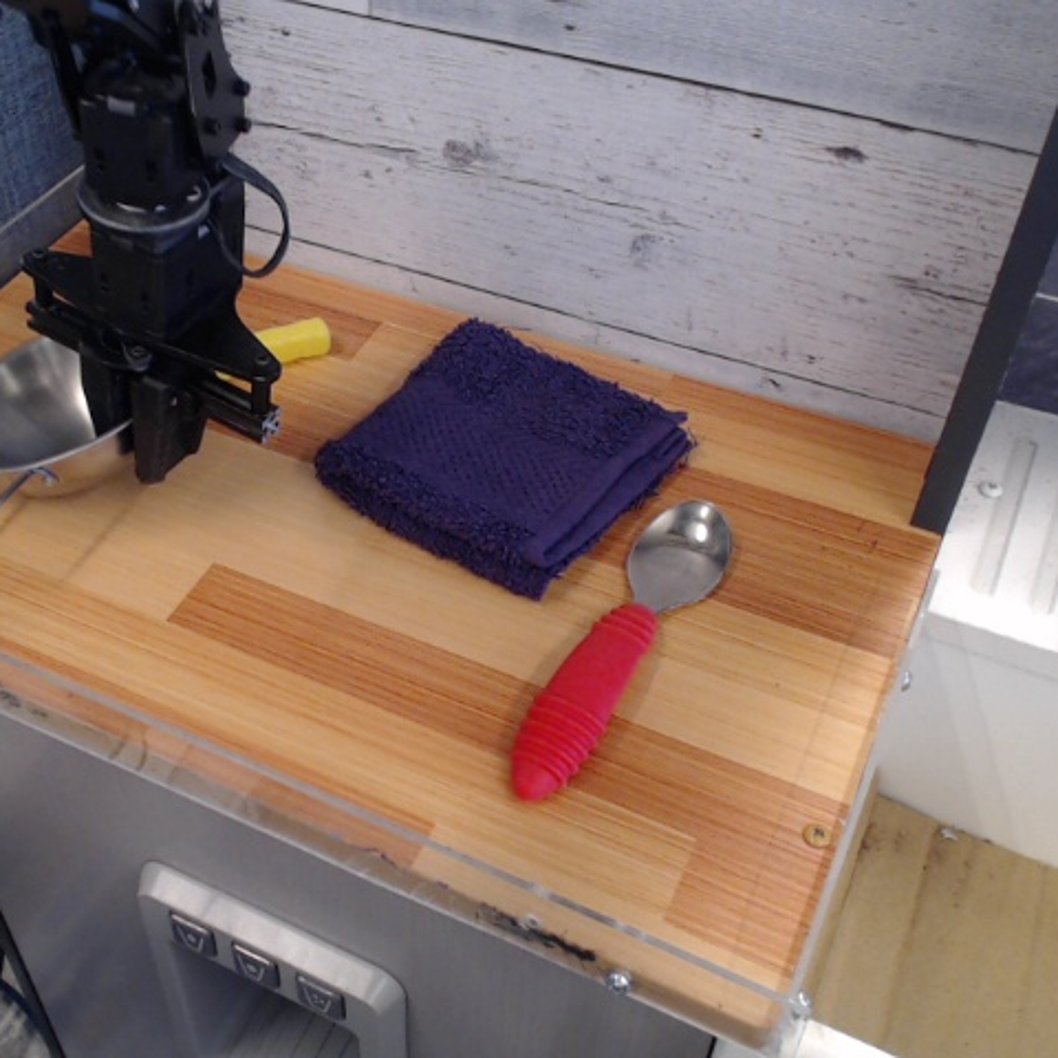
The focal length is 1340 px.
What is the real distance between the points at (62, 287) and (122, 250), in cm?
4.1
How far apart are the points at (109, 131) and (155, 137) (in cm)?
1.5
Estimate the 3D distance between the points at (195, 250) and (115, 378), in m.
0.058
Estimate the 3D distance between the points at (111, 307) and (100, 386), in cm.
3.3
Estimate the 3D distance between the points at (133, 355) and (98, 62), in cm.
9.6
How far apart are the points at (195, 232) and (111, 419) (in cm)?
8.0
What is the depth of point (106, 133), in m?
0.394
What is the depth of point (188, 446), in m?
0.485
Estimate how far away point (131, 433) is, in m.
0.486
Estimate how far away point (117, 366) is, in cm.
46.1
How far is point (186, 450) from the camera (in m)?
0.486
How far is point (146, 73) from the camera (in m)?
0.397
